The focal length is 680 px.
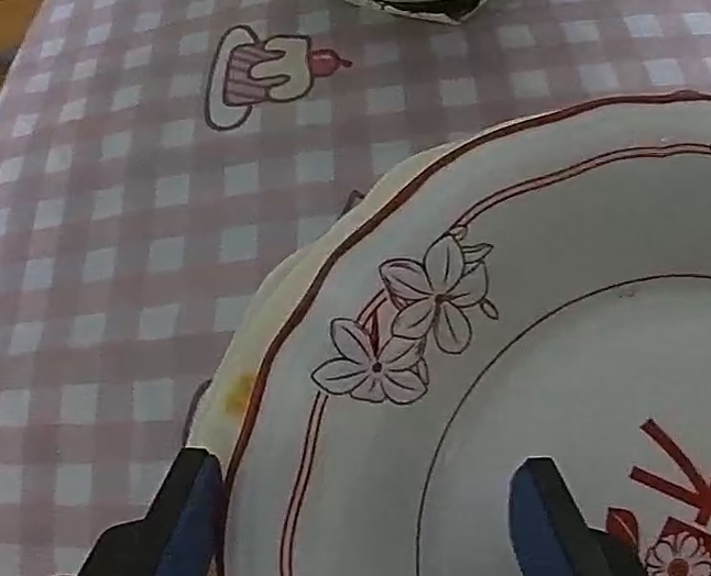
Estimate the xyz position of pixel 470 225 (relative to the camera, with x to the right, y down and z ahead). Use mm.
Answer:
(23, -12, 131)

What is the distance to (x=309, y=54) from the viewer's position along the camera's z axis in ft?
0.772

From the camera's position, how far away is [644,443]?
128mm

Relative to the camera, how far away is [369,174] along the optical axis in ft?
0.672

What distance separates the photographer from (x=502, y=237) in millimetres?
133

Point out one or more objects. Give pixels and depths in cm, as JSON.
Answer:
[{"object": "red-trimmed plate", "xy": [667, 406], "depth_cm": 13.0}]

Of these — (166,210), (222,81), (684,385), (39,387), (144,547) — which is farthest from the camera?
(222,81)

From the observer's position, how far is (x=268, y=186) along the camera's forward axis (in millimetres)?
209

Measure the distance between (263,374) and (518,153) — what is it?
6.6cm

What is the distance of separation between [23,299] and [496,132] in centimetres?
16.0

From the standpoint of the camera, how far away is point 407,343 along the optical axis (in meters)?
0.129

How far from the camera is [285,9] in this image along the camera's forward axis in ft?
0.820

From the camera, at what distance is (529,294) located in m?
0.136

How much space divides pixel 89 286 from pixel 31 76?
0.122 metres

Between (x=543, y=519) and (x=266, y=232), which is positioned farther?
(x=266, y=232)

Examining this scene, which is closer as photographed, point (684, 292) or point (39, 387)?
point (684, 292)

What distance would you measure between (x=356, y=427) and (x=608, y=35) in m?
0.175

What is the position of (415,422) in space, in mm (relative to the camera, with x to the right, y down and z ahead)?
(11, 26, 128)
